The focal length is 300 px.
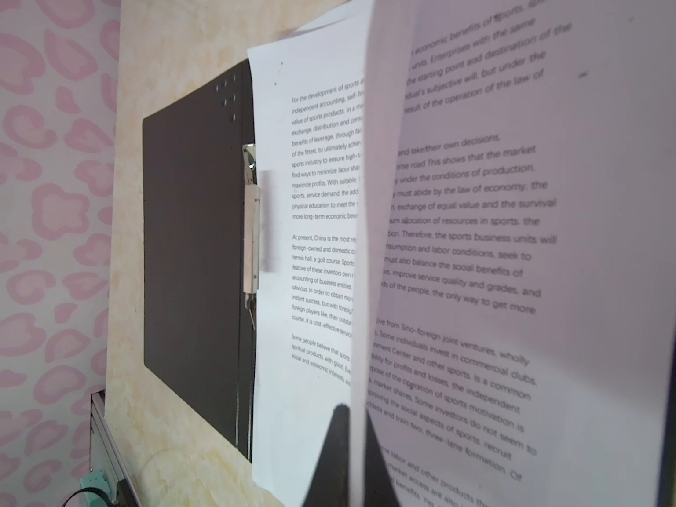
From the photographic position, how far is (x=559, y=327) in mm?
107

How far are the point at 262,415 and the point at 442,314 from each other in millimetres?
169

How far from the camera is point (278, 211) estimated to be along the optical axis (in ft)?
0.69

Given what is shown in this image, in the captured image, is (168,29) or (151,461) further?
(151,461)

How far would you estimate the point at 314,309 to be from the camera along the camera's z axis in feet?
0.63

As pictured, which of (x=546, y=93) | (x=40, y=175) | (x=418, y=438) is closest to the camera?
(x=546, y=93)

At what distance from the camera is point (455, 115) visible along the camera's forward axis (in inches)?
5.18

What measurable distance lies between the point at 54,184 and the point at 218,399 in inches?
19.48

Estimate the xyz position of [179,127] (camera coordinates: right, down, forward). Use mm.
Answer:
(-170, -127, 325)

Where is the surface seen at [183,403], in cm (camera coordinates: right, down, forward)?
(-17.2, 15.7, 34.0)

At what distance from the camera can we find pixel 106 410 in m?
0.56

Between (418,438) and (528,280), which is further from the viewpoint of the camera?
(418,438)

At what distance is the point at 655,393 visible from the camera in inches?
3.56

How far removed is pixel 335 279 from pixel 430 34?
0.425 feet

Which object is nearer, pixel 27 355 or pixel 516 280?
pixel 516 280

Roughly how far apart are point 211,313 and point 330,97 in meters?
0.21

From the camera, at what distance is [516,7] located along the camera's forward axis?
0.12 meters

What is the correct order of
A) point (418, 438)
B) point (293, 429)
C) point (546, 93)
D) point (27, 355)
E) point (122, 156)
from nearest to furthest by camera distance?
point (546, 93), point (418, 438), point (293, 429), point (122, 156), point (27, 355)

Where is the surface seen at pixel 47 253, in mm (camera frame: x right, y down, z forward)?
(-501, 1, 532)

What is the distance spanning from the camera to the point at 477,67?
0.414ft

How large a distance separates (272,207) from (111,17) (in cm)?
56.4

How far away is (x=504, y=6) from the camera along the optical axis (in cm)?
11.9

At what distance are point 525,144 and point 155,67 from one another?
16.91 inches
